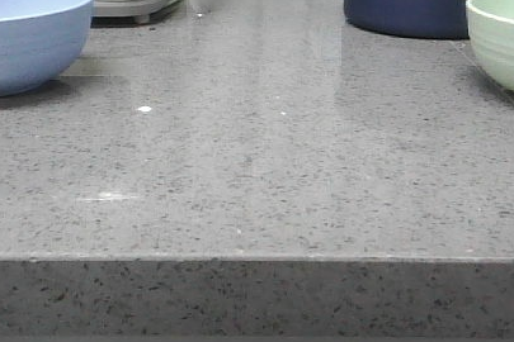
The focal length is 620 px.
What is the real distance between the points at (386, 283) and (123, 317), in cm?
10.7
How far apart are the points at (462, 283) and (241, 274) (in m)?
0.088
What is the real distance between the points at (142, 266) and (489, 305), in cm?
13.9
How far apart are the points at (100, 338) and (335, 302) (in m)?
0.111
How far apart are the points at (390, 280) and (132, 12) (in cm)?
41.8
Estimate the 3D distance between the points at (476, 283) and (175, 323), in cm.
12.2
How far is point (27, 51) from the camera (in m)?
0.375
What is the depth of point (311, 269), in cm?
24.5
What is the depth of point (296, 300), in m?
0.251
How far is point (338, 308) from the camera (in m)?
0.253
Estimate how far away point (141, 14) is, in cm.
58.9
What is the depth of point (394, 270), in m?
0.245
